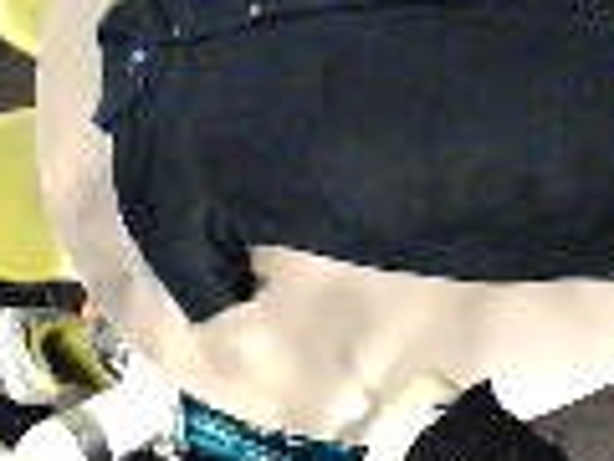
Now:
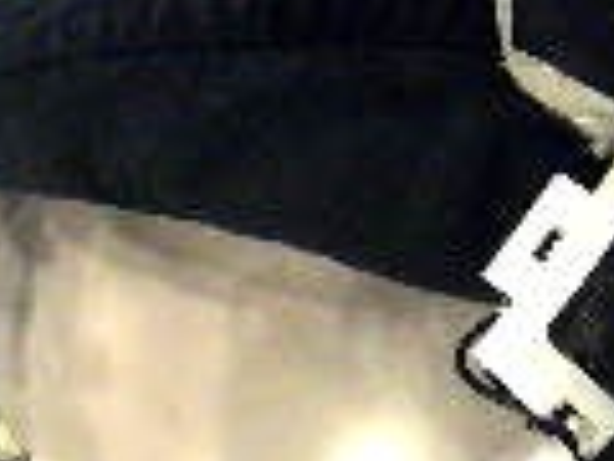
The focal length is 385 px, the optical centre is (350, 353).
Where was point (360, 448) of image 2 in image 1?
[397, 324]
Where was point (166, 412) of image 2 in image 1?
[285, 313]
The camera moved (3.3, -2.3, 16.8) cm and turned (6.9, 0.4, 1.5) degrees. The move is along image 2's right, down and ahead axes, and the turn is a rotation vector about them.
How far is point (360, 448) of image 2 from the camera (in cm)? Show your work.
In image 1: (397, 324)
Lens distortion: small
Corrected for the turn = (397, 324) rotated by (-6.9, -0.4, -1.5) degrees = (394, 369)
Disparity in y = 369 - 448 = -79 px
Pixels from centre = 369 - 353 = 16 px
Depth = (focal length * move down - pixels from centre * move ahead) / disparity = (385 * (-2.3) - 16 * 16.8) / (-79) = (-885.5 - 268.8) / (-79) = -1154.3 / (-79) = 14.6 cm
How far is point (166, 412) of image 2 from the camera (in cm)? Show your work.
In image 1: (285, 313)
Lens distortion: too large to triangulate
Estimated depth ~ 18.8 cm
